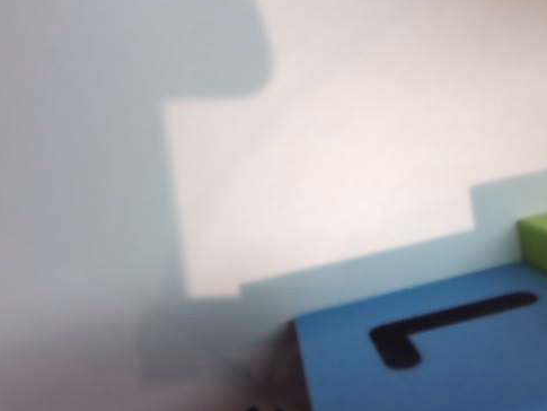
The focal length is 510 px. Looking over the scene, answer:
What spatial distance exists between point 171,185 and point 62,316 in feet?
0.117

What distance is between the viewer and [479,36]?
0.331 feet

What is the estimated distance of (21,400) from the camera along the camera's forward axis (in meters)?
0.112

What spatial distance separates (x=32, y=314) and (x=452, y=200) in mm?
90

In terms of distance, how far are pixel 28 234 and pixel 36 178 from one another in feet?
0.037

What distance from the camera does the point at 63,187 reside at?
0.105 metres

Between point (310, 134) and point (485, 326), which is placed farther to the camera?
point (310, 134)

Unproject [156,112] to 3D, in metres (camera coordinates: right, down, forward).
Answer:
(-0.023, -0.018, 0.103)

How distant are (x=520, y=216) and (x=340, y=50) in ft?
0.171

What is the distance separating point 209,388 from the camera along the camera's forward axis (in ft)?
0.368

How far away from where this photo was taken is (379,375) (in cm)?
7.7

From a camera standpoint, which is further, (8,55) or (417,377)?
(8,55)

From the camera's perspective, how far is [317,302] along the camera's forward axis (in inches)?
4.31

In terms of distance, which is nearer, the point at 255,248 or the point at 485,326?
the point at 485,326

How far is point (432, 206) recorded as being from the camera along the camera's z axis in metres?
0.106

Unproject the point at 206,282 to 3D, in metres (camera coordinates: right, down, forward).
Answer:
(-0.014, 0.016, 0.108)

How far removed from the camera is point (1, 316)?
109 millimetres

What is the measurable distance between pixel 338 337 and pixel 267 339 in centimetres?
2.2

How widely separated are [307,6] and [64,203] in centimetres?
6.1

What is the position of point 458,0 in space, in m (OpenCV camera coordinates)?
(0.036, -0.040, 0.100)

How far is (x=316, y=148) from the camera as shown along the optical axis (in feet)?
0.342
